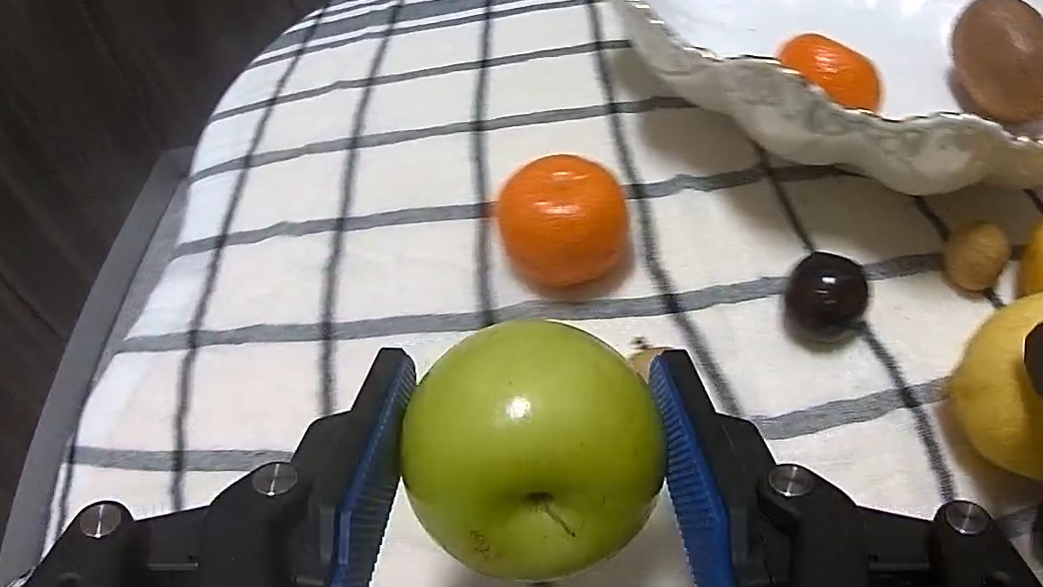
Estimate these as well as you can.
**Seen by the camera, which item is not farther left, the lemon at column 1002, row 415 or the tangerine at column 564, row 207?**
the lemon

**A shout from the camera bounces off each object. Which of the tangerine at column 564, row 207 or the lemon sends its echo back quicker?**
the lemon

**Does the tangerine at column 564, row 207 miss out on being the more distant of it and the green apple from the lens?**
no

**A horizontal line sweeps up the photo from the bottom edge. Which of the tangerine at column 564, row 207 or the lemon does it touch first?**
the lemon

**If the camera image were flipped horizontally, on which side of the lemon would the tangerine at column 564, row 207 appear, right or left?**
right

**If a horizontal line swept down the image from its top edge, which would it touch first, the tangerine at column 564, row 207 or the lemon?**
the tangerine

